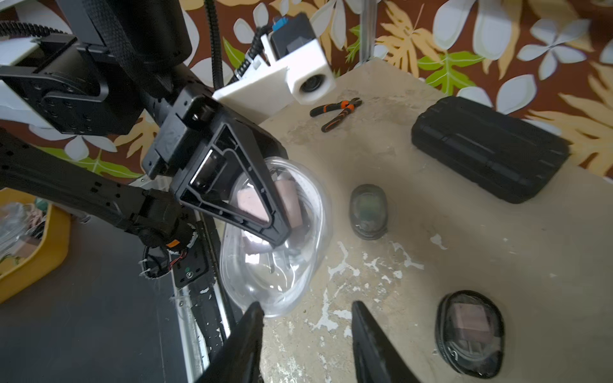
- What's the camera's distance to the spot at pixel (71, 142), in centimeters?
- 52.7 centimeters or so.
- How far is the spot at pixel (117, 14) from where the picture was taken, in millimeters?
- Somewhere near 131 millimeters.
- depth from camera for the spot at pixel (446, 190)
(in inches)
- About 17.9 inches from the camera.
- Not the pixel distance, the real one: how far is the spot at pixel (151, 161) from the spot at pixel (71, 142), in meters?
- 0.614 meters
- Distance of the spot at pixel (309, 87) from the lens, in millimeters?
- It's roughly 162 millimeters from the lens.
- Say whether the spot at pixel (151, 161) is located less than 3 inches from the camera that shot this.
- Nope.
